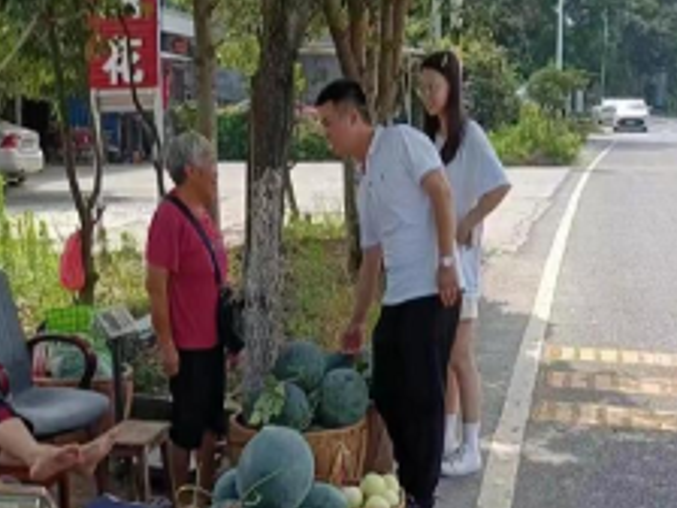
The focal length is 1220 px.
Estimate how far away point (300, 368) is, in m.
5.387
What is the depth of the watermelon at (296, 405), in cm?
509.0
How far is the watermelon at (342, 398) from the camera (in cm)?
527.7
